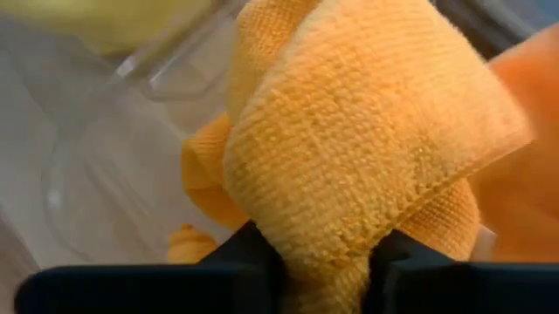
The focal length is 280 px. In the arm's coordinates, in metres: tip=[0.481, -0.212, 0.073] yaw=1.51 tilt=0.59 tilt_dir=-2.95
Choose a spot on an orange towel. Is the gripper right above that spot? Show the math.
Orange towel: pixel (367, 148)
Where the gripper would land: (311, 206)
Gap right in the picture ~ 0.015 m
Gap up in the picture ~ 0.011 m
Picture right, in the arm's axes = (cos(yaw), sin(yaw)) = (cos(1.51), sin(1.51)) = (0.061, 0.998)
Picture up, in the arm's axes = (-sin(yaw), cos(yaw)) = (-0.998, 0.061)
Move = gap right * picture right + gap up * picture up = 0.015 * (0.061, 0.998) + 0.011 * (-0.998, 0.061) = (-0.010, 0.016) m
Target = tip + move = (0.481, -0.212) + (-0.010, 0.016) = (0.471, -0.196) m
Length of the move = sqrt((-0.010)**2 + 0.016**2) = 0.019 m
Lined up (within 0.02 m)? 0.019 < 0.02, so yes
